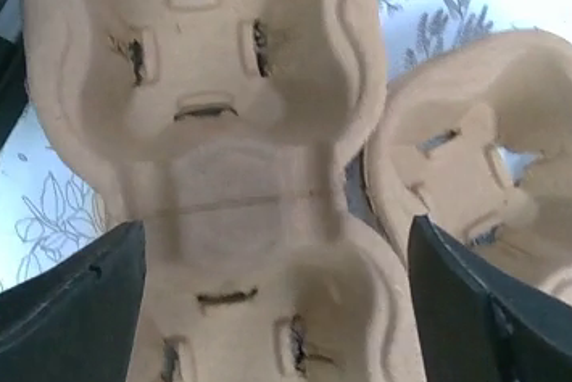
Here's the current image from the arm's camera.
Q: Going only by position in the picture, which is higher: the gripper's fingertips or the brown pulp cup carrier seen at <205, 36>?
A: the brown pulp cup carrier seen at <205, 36>
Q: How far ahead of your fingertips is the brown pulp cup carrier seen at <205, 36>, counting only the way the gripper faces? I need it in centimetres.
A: 9 centimeters
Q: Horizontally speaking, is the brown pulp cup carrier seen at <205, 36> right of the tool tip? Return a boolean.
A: false
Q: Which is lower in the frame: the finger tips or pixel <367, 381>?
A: pixel <367, 381>
